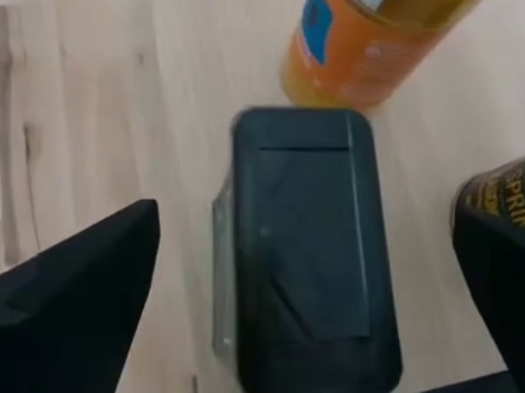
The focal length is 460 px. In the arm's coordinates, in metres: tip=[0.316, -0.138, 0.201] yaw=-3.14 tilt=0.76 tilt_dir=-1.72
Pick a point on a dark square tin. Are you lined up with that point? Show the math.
Dark square tin: at (305, 227)
Spot straight below the gripper: (310, 223)
Error right in the picture ≈ -0.006 m
Error up in the picture ≈ -0.005 m
Picture right, in the arm's axes = (cos(yaw), sin(yaw)) = (cos(-3.14), sin(-3.14)) = (-1.000, -0.002)
Picture up, in the arm's axes = (-sin(yaw), cos(yaw)) = (0.002, -1.000)
Move = error right * picture right + error up * picture up = -0.006 * (-1.000, -0.002) + (-0.005) * (0.002, -1.000) = (0.006, 0.005) m
Goal = tip + move = (0.316, -0.138) + (0.006, 0.005) = (0.322, -0.133) m
Length of the move = sqrt(0.006^2 + 0.005^2) = 0.008 m
Lined up (within 0.02 m)? 0.008 < 0.02, so yes
